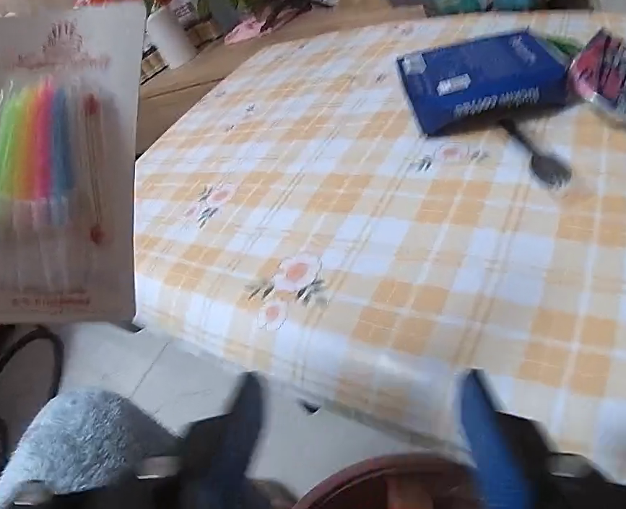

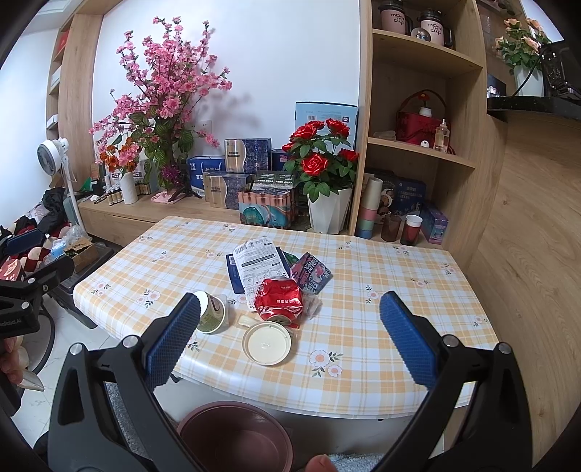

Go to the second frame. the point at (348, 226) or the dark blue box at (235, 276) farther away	the point at (348, 226)
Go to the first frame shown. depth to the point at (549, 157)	30.6 centimeters
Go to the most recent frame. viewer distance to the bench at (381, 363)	35.1 centimeters
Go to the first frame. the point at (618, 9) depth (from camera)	46.1 centimeters
